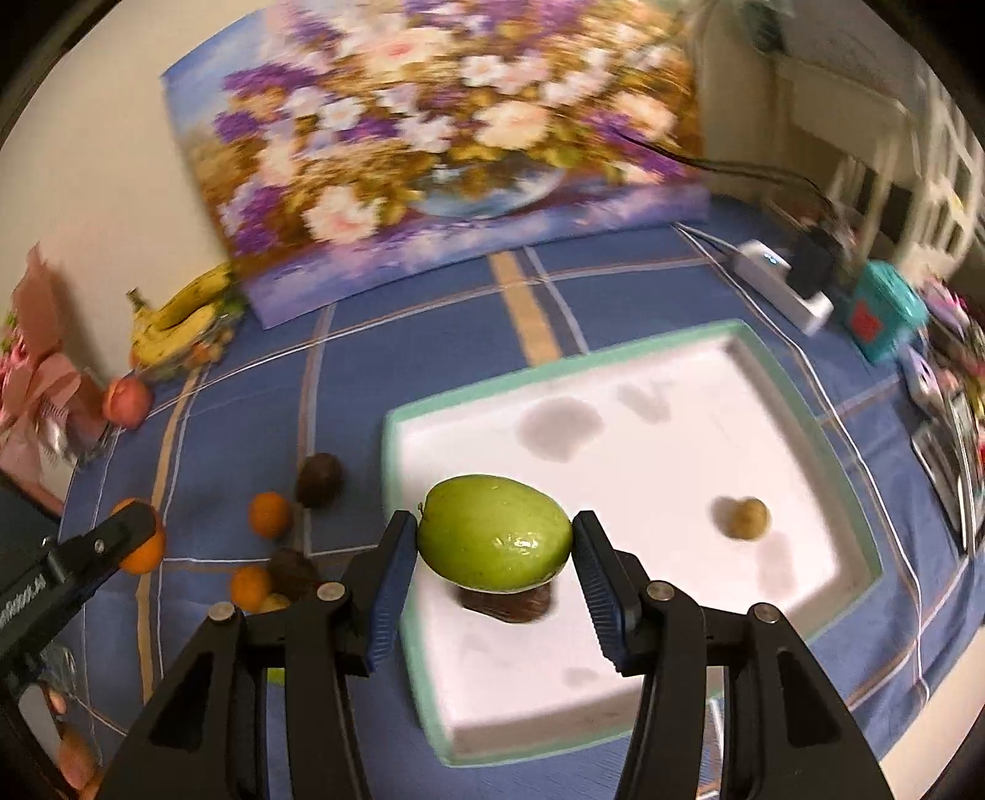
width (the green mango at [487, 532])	5 cm
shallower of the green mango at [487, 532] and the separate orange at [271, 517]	the green mango
